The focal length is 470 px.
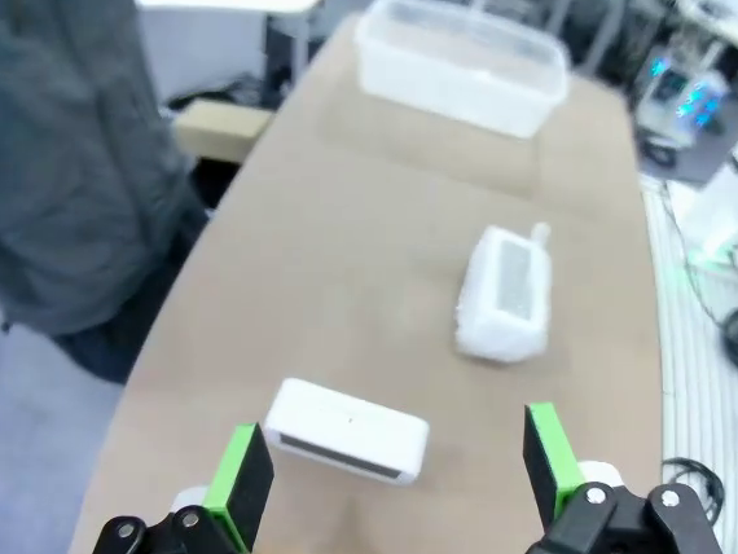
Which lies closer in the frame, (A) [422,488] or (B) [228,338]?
(A) [422,488]

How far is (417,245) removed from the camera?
57.0 cm

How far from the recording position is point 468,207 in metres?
0.612

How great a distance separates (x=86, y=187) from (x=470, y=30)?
0.660m

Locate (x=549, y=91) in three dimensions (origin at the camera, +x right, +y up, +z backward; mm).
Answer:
(291, 306, -688)

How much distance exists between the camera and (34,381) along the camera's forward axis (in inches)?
51.17

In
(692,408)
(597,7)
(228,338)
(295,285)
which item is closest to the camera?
(228,338)

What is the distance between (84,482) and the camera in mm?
1147

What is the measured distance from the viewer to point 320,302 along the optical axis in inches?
20.21

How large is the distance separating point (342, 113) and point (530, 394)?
48.0cm

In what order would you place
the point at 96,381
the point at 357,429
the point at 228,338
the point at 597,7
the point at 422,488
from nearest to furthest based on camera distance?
1. the point at 357,429
2. the point at 422,488
3. the point at 228,338
4. the point at 96,381
5. the point at 597,7

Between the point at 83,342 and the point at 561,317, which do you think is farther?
the point at 83,342

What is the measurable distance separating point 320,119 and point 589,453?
0.575 metres

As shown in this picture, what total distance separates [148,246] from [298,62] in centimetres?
90.7

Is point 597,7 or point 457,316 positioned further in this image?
point 597,7

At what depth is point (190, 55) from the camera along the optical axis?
2.256m

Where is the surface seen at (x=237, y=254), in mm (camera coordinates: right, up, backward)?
(-153, 27, -535)

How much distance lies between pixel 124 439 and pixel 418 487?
0.967ft

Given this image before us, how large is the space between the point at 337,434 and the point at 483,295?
0.198m

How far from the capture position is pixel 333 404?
0.383 metres

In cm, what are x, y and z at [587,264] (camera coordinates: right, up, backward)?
(29.3, 1.8, -58.7)

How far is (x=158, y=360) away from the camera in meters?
0.455

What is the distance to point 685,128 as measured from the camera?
241.2 cm
